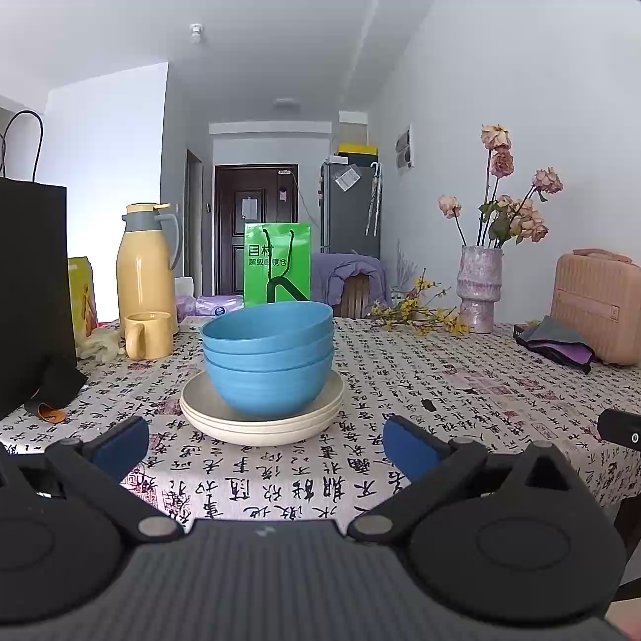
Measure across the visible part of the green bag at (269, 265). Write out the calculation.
Physical size ≈ 17.7 cm
Edge pixels: (244, 265), (311, 265)
Size in pixels = 311 - 244 = 67 px
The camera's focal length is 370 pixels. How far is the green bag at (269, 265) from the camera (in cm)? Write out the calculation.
Distance = focal length × physical size / size in pixels = 370 × 17.7 / 67 = 97.7 cm
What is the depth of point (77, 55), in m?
2.306
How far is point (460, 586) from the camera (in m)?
0.040
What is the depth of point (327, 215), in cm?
350.9
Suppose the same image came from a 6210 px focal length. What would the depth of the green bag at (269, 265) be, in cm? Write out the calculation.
Distance = focal length × physical size / size in pixels = 6210 × 17.7 / 67 = 1640.6 cm
